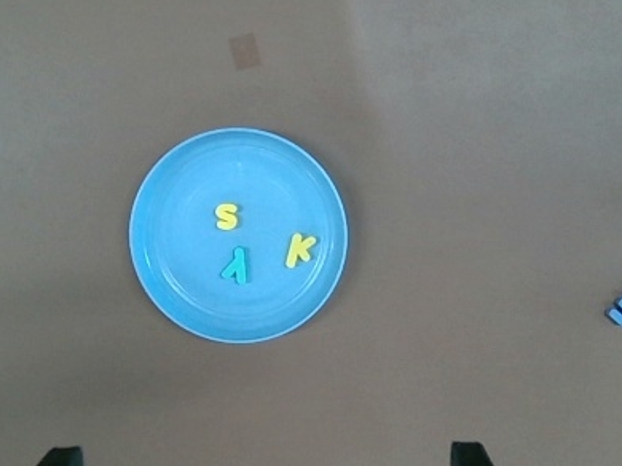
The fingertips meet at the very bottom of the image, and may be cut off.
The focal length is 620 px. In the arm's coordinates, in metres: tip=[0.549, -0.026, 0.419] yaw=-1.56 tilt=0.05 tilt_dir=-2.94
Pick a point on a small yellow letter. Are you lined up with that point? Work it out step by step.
Small yellow letter: pixel (299, 243)
Spot straight below the gripper: (295, 229)
Gap right in the image ≈ 0.004 m
Gap up in the image ≈ -0.013 m
Image right, in the arm's axes = (cos(yaw), sin(yaw)) = (cos(-1.56), sin(-1.56)) = (0.011, -1.000)
Image up, in the arm's axes = (-sin(yaw), cos(yaw)) = (1.000, 0.011)
Move = gap right × image right + gap up × image up = 0.004 × (0.011, -1.000) + (-0.013) × (1.000, 0.011) = (-0.013, -0.004) m
Target = tip + move = (0.549, -0.026) + (-0.013, -0.004) = (0.536, -0.030) m
Length of the move = √((-0.013)² + (-0.004)²) = 0.014 m
Lined up (within 0.02 m)? 0.014 < 0.02, so yes
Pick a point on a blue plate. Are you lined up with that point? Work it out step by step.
Blue plate: pixel (220, 280)
Spot straight below the gripper: (295, 229)
Gap right in the image ≈ -0.071 m
Gap up in the image ≈ -0.047 m
Image right, in the arm's axes = (cos(yaw), sin(yaw)) = (cos(-1.56), sin(-1.56)) = (0.011, -1.000)
Image up, in the arm's axes = (-sin(yaw), cos(yaw)) = (1.000, 0.011)
Move = gap right × image right + gap up × image up = -0.071 × (0.011, -1.000) + (-0.047) × (1.000, 0.011) = (-0.048, 0.070) m
Target = tip + move = (0.549, -0.026) + (-0.048, 0.070) = (0.501, 0.044) m
Length of the move = √((-0.048)² + 0.070²) = 0.085 m
Lined up (within 0.02 m)? 0.085 ≥ 0.02, so no
